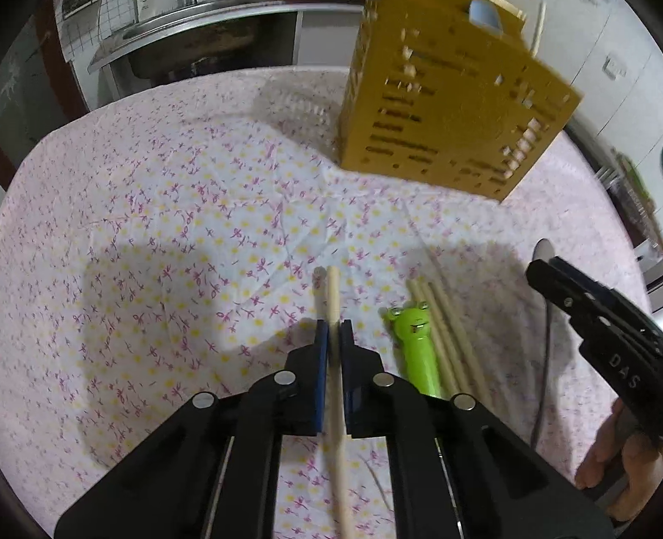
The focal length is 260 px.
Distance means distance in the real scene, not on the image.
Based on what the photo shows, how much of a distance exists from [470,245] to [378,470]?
156 mm

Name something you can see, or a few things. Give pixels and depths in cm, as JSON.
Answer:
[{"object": "green frog-topped utensil", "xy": [412, 346], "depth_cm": 12.4}]

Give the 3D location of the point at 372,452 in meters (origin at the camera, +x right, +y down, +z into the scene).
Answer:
(0.021, 0.094, 0.109)

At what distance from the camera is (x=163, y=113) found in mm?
184

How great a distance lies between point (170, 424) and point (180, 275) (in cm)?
9.6

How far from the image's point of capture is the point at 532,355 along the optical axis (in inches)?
5.54

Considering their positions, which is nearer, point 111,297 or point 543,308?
point 111,297

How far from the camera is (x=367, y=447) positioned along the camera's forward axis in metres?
0.11

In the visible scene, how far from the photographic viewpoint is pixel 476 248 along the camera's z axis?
0.550 ft

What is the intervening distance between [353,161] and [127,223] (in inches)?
6.38

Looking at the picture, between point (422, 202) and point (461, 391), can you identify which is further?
point (422, 202)

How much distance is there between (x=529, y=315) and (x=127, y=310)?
10.53 inches

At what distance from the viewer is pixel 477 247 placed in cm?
16.8

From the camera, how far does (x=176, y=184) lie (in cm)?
15.1

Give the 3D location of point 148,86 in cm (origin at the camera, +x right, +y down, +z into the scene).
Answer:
(-62.6, -61.9, 55.4)

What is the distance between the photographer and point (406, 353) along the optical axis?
0.12m

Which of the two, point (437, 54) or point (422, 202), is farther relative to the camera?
point (422, 202)

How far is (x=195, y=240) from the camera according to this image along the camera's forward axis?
5.46 inches
